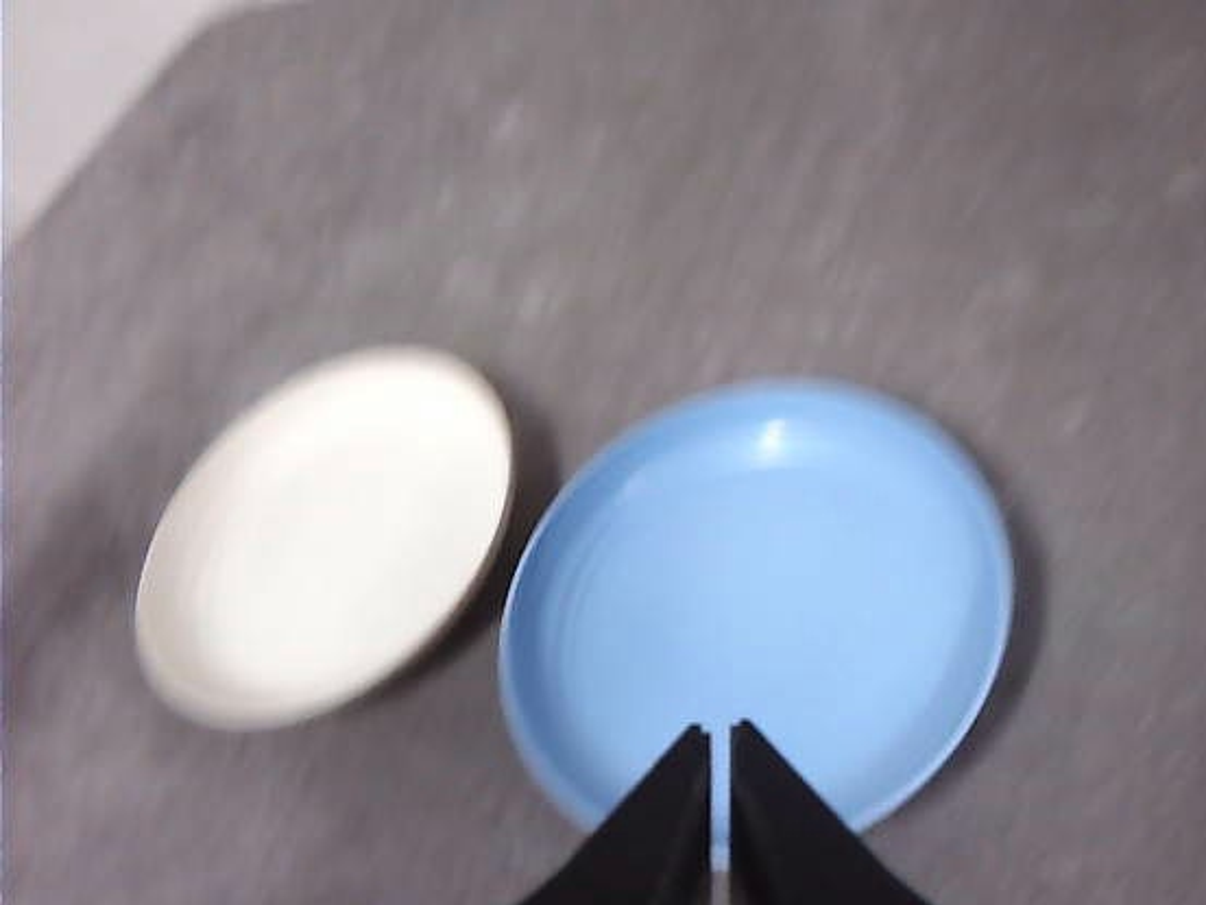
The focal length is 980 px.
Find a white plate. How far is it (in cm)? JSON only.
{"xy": [328, 535], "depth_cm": 48.5}
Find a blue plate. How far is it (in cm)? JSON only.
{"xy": [781, 557], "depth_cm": 40.2}
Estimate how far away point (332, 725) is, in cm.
43.6
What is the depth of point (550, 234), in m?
0.56
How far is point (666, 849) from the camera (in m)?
0.09
